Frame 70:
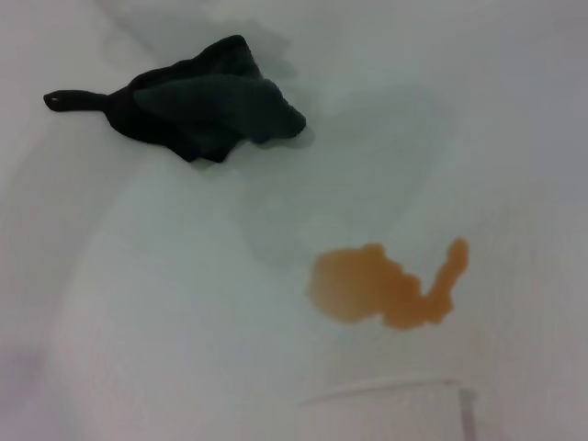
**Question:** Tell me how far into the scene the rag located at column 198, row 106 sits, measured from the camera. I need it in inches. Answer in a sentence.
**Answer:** That's 13.0 inches.

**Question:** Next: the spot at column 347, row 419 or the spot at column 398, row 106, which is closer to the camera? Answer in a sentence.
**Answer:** The spot at column 347, row 419 is closer.

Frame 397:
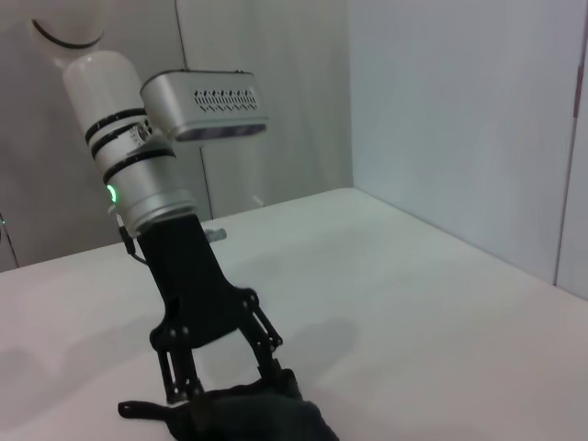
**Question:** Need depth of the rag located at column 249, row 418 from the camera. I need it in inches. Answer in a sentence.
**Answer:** It's roughly 15.4 inches from the lens.

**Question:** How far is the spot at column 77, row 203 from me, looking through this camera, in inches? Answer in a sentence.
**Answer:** It's roughly 72.8 inches from the lens.

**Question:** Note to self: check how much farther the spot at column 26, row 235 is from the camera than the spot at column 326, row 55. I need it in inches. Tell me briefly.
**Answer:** by 25.0 inches

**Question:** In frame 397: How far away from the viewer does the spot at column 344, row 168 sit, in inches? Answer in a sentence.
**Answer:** It's 48.6 inches away.

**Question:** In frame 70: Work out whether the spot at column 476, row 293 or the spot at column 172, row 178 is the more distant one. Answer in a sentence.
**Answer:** My answer is the spot at column 172, row 178.

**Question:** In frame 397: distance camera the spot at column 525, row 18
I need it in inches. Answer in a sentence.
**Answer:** That's 21.0 inches.

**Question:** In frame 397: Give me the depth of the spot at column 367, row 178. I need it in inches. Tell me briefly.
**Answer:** Approximately 33.3 inches.

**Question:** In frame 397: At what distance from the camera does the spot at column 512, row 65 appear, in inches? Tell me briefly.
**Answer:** 22.0 inches, roughly.

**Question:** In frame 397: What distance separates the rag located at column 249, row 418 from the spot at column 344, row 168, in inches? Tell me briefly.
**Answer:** roughly 35.1 inches

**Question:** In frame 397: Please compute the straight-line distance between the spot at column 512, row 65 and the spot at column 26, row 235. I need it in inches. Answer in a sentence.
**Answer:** I'd say 66.4 inches.

